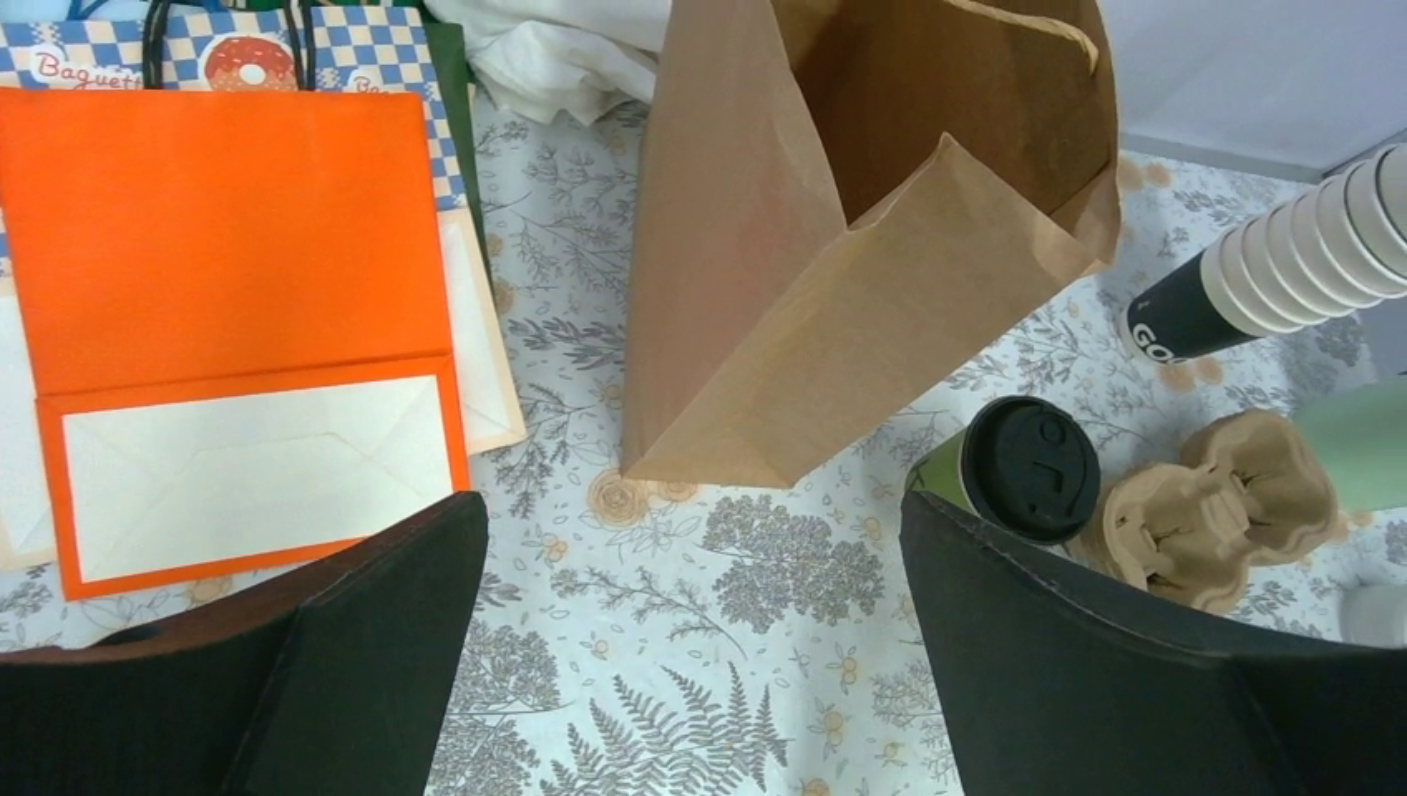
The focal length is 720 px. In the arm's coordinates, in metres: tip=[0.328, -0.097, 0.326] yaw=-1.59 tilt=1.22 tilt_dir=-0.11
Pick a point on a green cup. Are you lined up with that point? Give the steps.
Green cup: at (1012, 471)
Going straight down, the gripper lands at: (571, 598)
Gap right in the picture ≈ 0.230 m
Gap up in the picture ≈ 0.065 m
Picture right, in the arm's axes = (cos(yaw), sin(yaw)) = (cos(-1.59), sin(-1.59)) = (-0.019, -1.000)
Picture up, in the arm's axes = (-sin(yaw), cos(yaw)) = (1.000, -0.019)
Move = gap right × picture right + gap up × picture up = 0.230 × (-0.019, -1.000) + 0.065 × (1.000, -0.019) = (0.061, -0.231) m
New position = tip + move = (0.328, -0.097) + (0.061, -0.231) = (0.389, -0.328) m
Length of the move = √(0.061² + (-0.231)²) = 0.239 m
Lined up (within 0.02 m)? 0.239 ≥ 0.02, so no
